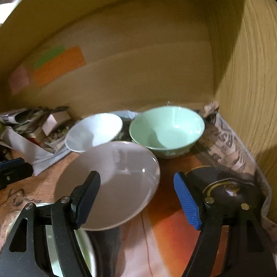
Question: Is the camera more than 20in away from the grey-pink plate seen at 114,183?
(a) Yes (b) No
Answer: b

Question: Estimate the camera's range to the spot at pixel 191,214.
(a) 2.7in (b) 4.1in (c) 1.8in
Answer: a

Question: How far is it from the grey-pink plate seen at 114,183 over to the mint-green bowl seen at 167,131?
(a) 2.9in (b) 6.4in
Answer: b

